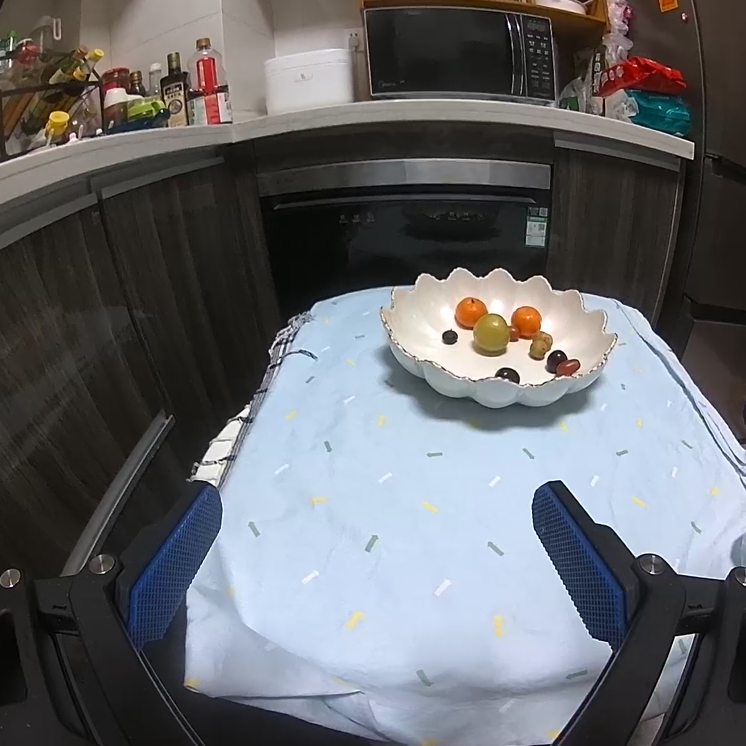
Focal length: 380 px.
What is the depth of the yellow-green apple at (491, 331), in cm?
48.0
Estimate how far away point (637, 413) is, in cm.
35.8
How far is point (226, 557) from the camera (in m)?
0.26
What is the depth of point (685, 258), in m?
0.61
